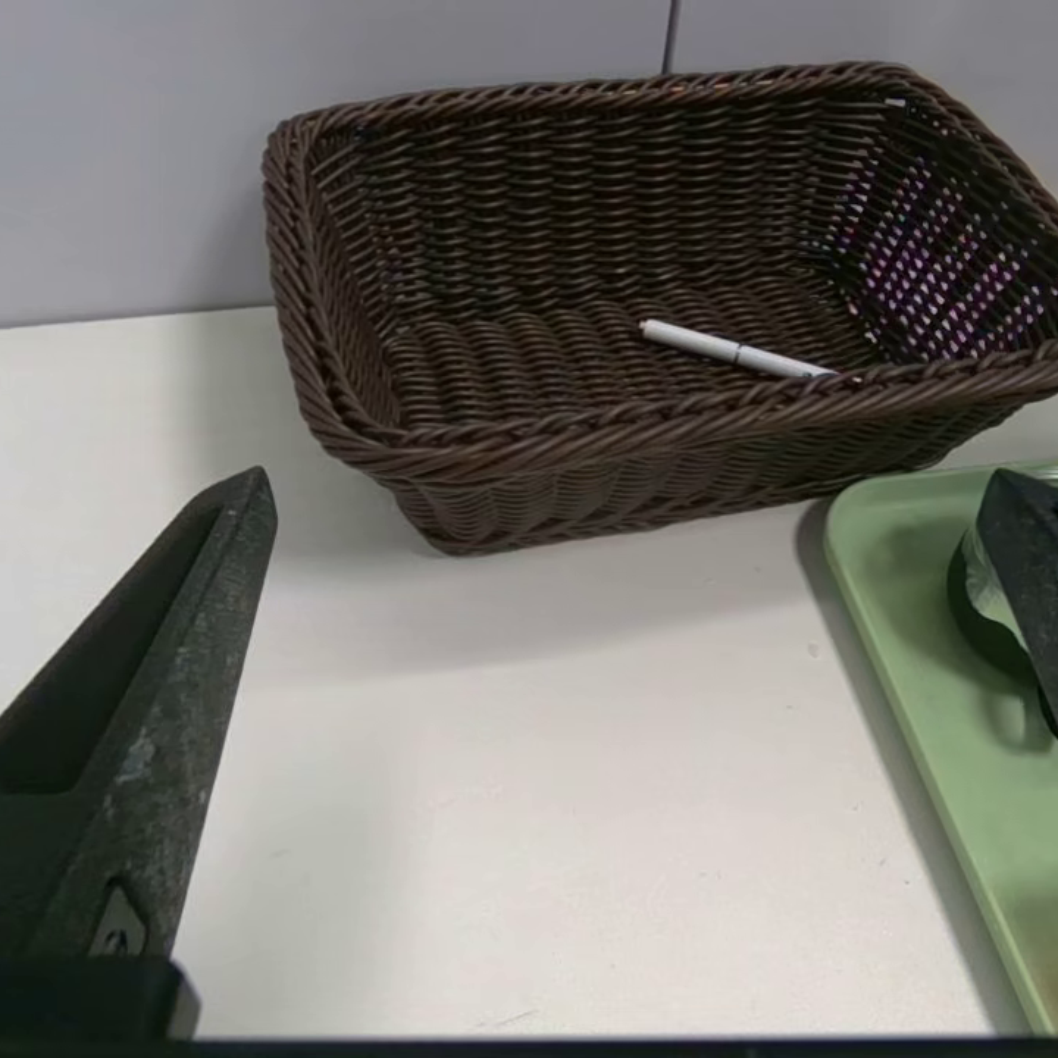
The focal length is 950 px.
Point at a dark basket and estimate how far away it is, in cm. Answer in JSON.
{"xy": [346, 369], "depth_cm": 32.4}
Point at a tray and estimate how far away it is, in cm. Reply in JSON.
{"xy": [932, 707], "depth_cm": 34.2}
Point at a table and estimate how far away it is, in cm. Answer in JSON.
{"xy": [591, 745], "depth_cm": 33.3}
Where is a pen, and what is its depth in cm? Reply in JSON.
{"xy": [733, 350], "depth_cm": 43.8}
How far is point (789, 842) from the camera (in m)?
0.314
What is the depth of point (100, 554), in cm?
37.6
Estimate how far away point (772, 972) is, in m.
0.289
